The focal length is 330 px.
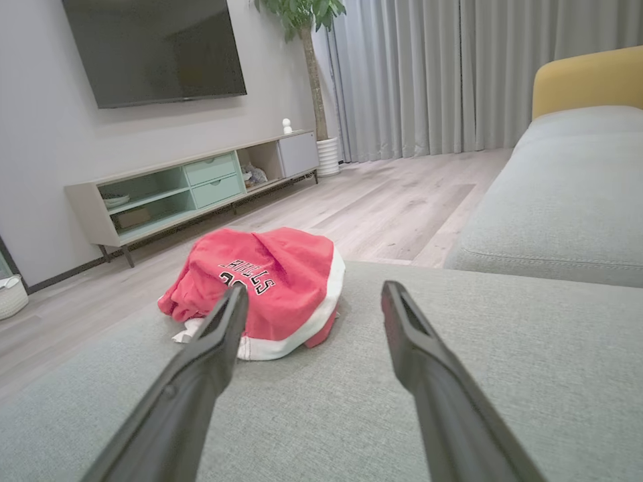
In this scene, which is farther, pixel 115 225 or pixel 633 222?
pixel 115 225

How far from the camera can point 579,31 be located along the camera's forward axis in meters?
2.71

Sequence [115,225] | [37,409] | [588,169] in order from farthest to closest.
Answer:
[115,225]
[588,169]
[37,409]

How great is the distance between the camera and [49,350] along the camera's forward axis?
1156mm

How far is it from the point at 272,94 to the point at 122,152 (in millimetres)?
1544

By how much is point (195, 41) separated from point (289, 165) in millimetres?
1096

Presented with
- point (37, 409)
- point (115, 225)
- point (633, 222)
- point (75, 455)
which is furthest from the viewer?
point (115, 225)

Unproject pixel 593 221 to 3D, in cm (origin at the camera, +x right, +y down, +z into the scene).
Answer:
(42.8, -3.1, 53.0)

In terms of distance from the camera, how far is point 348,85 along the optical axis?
385.6 cm

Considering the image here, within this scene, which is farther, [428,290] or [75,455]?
[428,290]

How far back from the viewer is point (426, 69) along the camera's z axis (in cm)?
339.1

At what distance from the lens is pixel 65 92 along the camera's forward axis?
186.6 centimetres

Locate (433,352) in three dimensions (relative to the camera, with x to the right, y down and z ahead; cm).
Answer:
(2.7, 2.6, 7.7)

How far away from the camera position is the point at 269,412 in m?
0.25

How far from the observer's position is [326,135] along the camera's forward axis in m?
3.50

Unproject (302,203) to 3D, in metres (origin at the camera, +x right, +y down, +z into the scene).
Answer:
(-0.150, -0.285, 2.613)

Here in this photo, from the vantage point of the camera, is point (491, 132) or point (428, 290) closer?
point (428, 290)

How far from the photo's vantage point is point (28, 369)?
1054 millimetres

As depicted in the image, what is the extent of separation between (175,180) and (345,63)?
8.320 feet

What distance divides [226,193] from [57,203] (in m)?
1.01

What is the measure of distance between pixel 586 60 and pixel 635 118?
1011 mm

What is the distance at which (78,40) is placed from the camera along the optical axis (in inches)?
72.22

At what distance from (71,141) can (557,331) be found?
2.41 metres
